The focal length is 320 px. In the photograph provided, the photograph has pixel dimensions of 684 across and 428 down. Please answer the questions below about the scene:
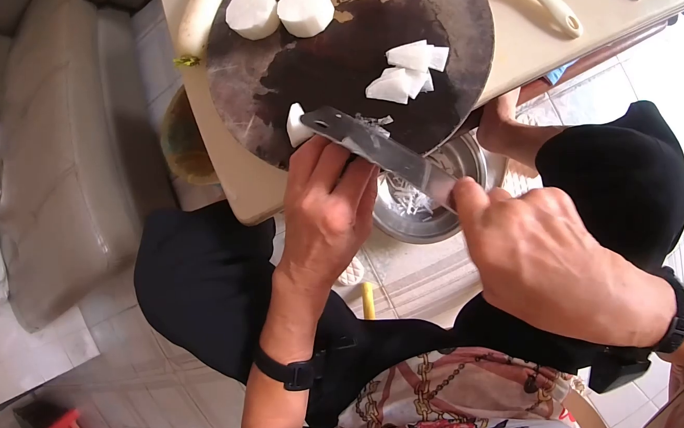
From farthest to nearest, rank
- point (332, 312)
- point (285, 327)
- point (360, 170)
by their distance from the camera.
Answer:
point (332, 312), point (285, 327), point (360, 170)

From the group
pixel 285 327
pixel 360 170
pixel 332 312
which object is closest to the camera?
pixel 360 170

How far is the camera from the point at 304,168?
255 millimetres

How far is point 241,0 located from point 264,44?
57mm

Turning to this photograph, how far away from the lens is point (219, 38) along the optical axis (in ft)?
1.022

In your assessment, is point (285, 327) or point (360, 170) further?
point (285, 327)

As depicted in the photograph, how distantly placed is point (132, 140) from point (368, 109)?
2.693 feet

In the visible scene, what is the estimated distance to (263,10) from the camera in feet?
0.859

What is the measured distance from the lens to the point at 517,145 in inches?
19.00

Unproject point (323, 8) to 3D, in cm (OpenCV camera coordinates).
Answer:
(-2.0, -20.1, 26.8)

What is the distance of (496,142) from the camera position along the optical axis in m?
0.537

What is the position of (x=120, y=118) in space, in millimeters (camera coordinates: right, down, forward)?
(-662, -269, 758)

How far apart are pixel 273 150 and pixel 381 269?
1.869 feet

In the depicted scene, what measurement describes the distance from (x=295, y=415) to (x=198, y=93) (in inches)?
15.80

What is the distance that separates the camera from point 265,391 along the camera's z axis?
0.284m

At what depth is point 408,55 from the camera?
0.841ft

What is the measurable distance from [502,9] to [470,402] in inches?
17.08

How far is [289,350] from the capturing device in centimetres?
28.2

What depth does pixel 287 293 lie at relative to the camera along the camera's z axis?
0.915 feet

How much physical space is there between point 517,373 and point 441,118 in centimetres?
28.3

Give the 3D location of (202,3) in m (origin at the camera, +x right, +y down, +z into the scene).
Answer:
(-0.170, -0.246, 0.295)

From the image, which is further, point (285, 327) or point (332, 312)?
point (332, 312)
